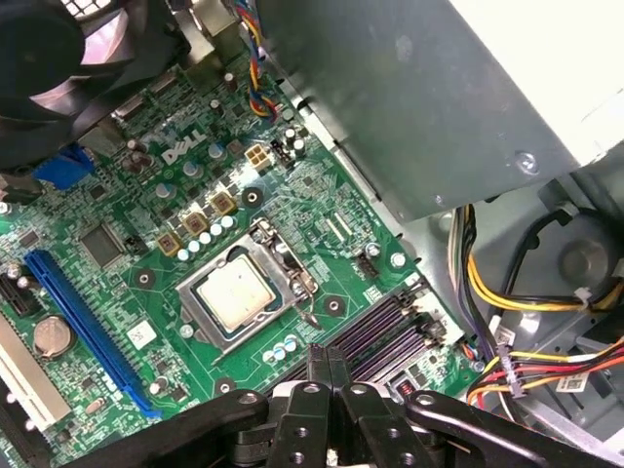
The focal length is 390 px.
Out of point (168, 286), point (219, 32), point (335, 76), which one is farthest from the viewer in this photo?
point (168, 286)

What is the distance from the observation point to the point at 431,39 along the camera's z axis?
8.8 cm

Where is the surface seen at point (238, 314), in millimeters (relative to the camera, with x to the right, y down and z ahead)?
(-39, 39, 208)

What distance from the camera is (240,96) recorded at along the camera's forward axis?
0.218 meters

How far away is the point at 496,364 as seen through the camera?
18.5 cm

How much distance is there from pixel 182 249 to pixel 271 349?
2.90 inches

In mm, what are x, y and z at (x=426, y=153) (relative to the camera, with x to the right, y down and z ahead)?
(40, -30, 131)

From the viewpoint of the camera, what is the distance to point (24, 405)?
0.198 m

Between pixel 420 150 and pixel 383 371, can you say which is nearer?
pixel 420 150

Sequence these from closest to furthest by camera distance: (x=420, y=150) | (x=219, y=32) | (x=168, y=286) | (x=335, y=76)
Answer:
1. (x=420, y=150)
2. (x=335, y=76)
3. (x=219, y=32)
4. (x=168, y=286)

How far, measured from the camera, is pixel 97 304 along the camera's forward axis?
0.702 feet

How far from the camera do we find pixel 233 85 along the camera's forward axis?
213mm

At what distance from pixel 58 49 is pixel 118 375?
15.6cm

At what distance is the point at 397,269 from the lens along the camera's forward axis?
8.45 inches

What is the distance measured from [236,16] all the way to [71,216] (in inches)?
5.56

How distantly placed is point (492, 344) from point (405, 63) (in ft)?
0.522

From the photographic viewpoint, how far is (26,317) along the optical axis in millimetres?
212

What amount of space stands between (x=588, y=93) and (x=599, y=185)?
0.179 metres

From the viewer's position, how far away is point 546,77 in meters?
0.074

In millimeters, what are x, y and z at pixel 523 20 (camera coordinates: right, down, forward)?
(41, -43, 74)

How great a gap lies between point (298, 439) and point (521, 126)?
0.082m

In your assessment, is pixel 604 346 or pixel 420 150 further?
pixel 604 346
